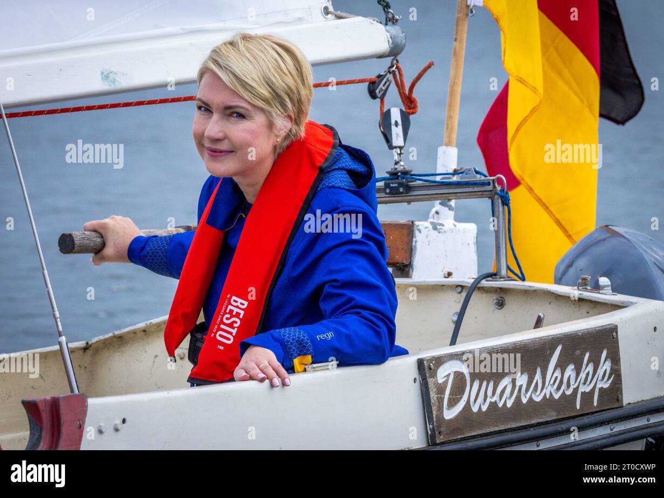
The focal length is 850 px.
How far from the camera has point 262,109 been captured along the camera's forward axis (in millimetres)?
1612

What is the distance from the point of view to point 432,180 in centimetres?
274

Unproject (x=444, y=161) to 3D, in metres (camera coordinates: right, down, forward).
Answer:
(0.53, -0.41, 3.99)

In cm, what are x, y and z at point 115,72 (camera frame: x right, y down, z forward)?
(-60, -49, 237)

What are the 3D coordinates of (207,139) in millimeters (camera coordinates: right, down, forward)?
(-239, -211, 1630)

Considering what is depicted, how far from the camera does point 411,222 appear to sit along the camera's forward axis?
3.52 metres

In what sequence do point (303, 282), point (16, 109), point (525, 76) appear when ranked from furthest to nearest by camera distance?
point (525, 76) > point (16, 109) > point (303, 282)

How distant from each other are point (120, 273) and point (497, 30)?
19.1 ft

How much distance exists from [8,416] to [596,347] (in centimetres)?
165

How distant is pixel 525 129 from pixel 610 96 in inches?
37.7

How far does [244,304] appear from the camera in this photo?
5.54ft

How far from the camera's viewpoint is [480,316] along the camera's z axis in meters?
2.83

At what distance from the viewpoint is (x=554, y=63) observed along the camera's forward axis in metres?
4.52

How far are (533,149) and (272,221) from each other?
3018 mm

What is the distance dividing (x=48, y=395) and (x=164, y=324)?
42cm

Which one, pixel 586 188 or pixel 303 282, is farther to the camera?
pixel 586 188

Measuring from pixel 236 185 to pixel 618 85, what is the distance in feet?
12.5

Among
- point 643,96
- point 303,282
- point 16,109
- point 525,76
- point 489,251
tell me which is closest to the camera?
point 303,282

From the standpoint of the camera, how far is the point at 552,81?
14.8 feet

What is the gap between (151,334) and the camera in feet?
9.13

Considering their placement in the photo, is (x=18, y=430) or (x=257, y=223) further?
(x=18, y=430)

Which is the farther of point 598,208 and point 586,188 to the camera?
point 598,208

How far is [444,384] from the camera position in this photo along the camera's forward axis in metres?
1.72
